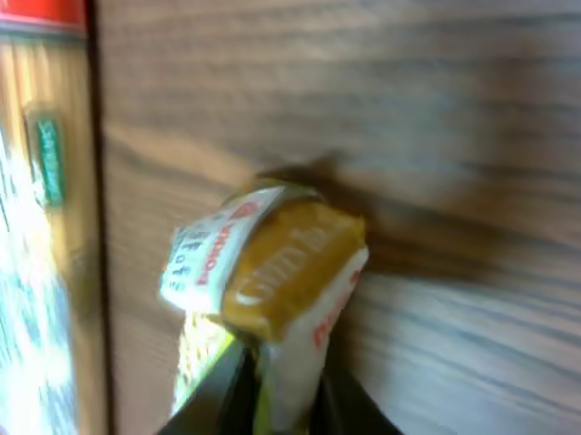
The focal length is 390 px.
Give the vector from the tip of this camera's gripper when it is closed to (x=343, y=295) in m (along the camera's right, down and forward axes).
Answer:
(0.015, -0.017, -0.007)

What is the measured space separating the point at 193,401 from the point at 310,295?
0.097 ft

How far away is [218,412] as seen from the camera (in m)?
0.06

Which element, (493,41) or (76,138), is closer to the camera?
(493,41)

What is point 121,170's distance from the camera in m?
0.14

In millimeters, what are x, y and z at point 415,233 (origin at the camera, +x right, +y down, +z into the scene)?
(33, 4, 104)

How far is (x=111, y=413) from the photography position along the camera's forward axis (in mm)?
188

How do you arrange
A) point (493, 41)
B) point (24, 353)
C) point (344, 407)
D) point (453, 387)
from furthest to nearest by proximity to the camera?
point (24, 353)
point (453, 387)
point (493, 41)
point (344, 407)

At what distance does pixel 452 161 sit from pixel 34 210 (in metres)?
0.13

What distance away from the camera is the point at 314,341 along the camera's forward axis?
0.259 feet

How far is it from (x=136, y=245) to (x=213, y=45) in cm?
8.0

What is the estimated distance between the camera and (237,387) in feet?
0.23

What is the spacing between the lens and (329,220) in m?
0.09

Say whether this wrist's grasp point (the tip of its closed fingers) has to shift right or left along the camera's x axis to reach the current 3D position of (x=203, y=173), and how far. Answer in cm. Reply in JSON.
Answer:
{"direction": "left", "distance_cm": 2.5}

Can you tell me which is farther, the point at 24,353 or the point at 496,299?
the point at 24,353

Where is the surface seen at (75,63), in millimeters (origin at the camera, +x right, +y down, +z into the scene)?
(-69, -49, 122)

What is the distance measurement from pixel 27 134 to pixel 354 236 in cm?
10.4

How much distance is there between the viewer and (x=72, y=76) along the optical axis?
0.403ft

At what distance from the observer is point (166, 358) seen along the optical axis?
0.527ft

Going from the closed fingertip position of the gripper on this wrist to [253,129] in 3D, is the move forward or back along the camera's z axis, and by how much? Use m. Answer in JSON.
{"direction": "forward", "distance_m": 0.019}

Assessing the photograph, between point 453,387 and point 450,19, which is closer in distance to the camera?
point 450,19

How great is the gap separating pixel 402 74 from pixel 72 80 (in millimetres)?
101

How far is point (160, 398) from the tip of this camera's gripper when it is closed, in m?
0.10

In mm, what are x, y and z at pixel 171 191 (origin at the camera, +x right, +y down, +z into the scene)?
(-41, -9, 133)

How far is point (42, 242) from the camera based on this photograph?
5.24 inches

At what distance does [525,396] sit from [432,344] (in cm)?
2.6

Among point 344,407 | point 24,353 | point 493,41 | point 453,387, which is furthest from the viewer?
point 24,353
